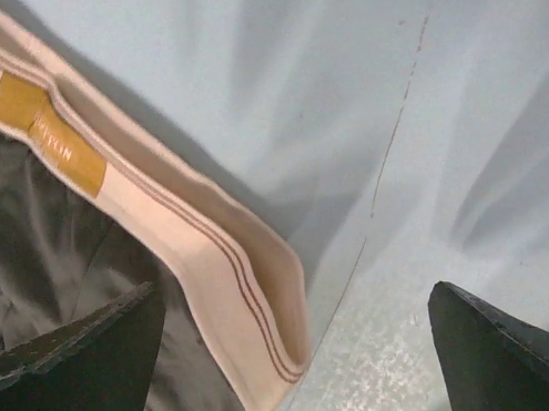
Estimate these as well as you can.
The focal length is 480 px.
the fabric at (4, 258) forward separation from the gripper tips along the tool axis:
6 centimetres
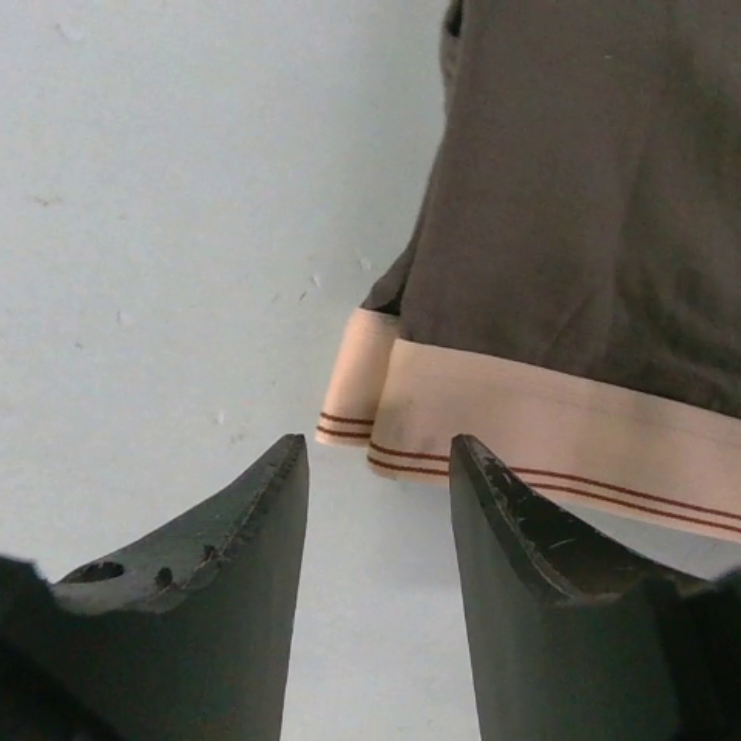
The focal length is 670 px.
the fabric at (613, 317) forward separation from the gripper tips along the tool axis:
5 centimetres
